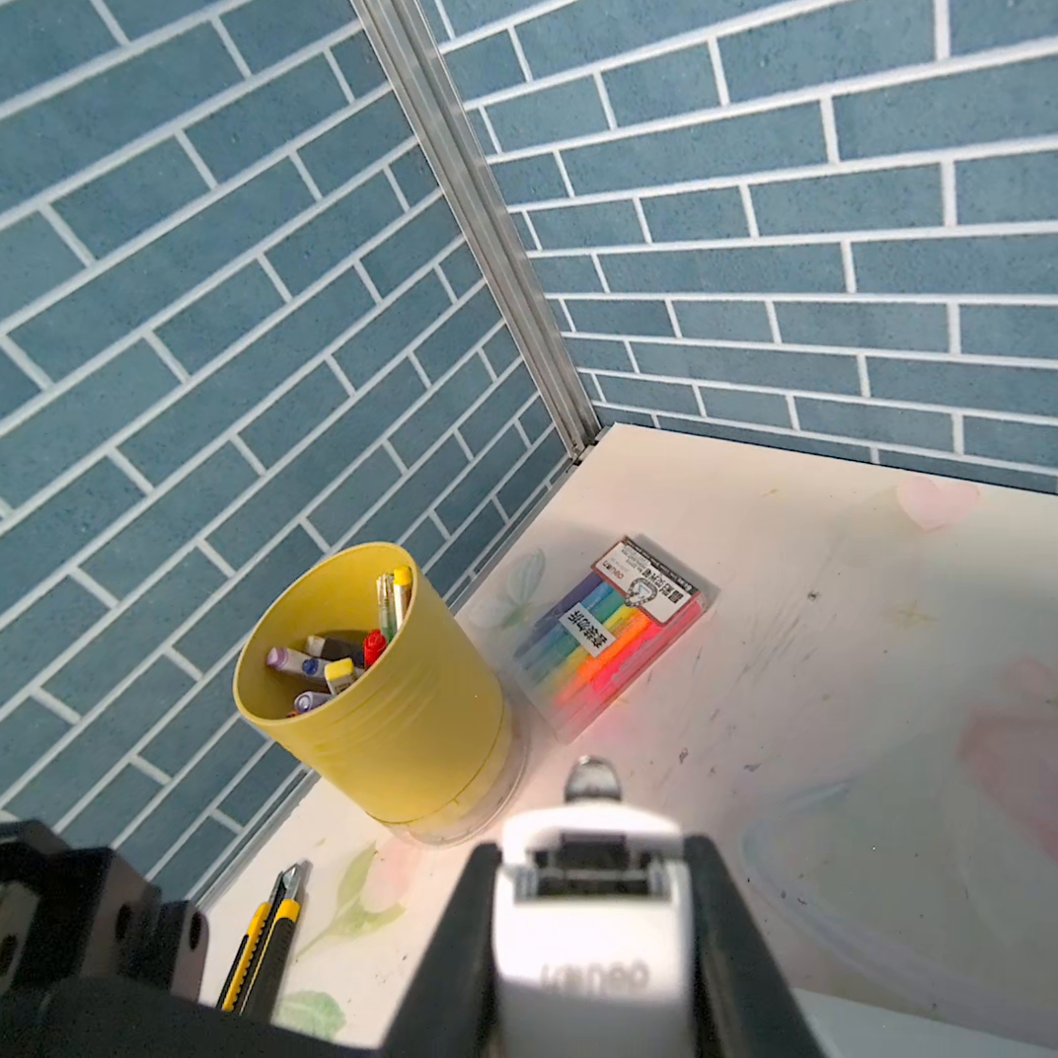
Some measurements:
Prompt: Along its longest axis, how long is the colourful marker pack at [623, 616] (centimeters)?
Response: 14.2 cm

Prompt: What is the distance between the camera and the colourful marker pack at [623, 616] (centimeters)?
Response: 50.8 cm

